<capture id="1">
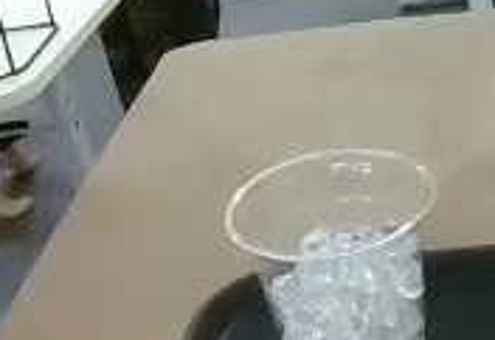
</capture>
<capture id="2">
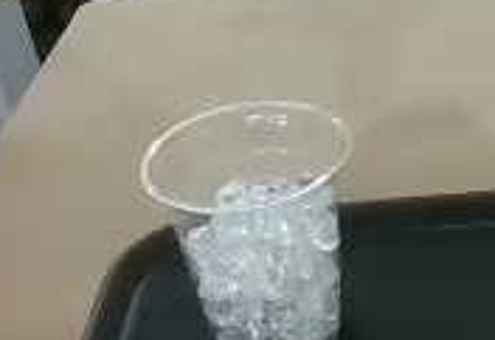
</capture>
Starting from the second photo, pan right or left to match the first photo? left
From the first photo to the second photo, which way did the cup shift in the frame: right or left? left
